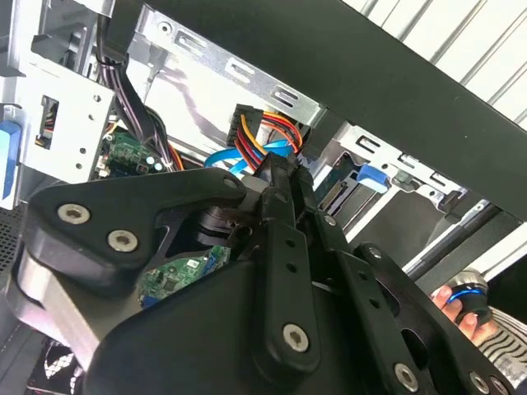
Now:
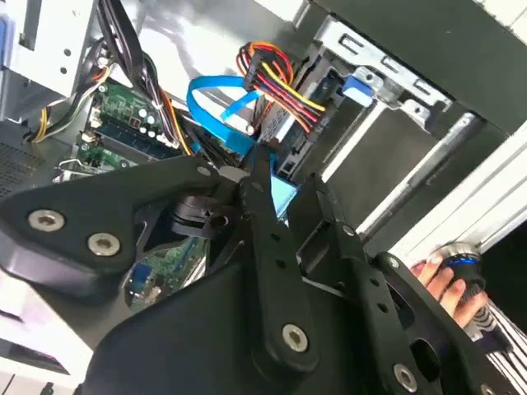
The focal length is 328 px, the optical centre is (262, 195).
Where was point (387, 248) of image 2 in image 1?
hidden
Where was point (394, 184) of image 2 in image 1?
[407, 259]
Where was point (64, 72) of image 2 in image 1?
[80, 167]
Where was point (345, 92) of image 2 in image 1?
[360, 180]
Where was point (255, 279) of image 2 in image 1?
on the gripper
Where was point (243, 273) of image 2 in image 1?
on the gripper
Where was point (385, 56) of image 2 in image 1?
[402, 154]
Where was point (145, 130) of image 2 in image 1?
hidden
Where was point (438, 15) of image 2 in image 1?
[456, 121]
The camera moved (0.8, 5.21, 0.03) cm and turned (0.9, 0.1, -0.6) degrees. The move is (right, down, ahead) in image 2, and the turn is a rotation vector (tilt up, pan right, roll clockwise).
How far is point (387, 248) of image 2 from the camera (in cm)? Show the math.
Match in image 1: hidden, so can't triangulate
Estimated depth ~ 22.5 cm
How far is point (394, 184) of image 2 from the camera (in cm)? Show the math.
Match in image 1: (407, 259)
Lens distortion: small
With the camera's turn undone = (407, 259) rotated by (-0.9, -0.1, 0.6) degrees = (406, 266)
Shift in y = 266 - 184 = 82 px
Pixels from centre = 266 - 195 = 71 px
Depth = (focal length * move down - pixels from centre * move ahead) / shift = (328 * 5.21 - 71 * 0.03) / 82 = (1708.88 - 2.13) / 82 = 1706.75 / 82 = 20.8 cm
